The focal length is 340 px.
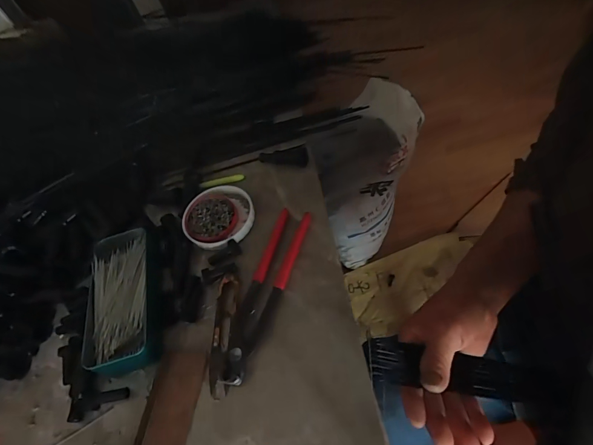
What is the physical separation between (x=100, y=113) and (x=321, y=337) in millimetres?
481

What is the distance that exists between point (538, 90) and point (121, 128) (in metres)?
1.866

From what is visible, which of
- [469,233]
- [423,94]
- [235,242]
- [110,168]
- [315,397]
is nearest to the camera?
[315,397]

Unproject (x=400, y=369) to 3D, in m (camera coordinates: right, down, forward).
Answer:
(0.089, 0.127, 0.293)

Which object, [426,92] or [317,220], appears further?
[426,92]

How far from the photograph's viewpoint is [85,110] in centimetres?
52.0

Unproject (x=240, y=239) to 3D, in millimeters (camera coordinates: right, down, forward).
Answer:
(-67, 21, 411)

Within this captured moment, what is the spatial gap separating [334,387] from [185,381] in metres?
0.139

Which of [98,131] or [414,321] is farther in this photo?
[98,131]

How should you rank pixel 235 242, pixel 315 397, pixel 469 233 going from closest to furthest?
1. pixel 315 397
2. pixel 235 242
3. pixel 469 233

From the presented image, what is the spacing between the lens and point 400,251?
1229mm

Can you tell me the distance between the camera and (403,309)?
1.115 meters

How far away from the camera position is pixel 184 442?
11.60 inches

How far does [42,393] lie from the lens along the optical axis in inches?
13.82

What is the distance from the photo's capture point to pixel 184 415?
1.002ft

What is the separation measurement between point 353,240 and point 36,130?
0.884m

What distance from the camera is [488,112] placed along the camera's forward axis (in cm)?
163.3

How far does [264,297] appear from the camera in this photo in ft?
1.172

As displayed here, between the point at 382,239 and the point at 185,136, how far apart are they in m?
0.872

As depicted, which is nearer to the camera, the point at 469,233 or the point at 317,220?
the point at 317,220

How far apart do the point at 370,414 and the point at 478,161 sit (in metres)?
1.624

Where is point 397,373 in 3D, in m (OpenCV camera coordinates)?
(0.086, 0.129, 0.291)

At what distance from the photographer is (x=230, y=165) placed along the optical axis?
0.492 metres
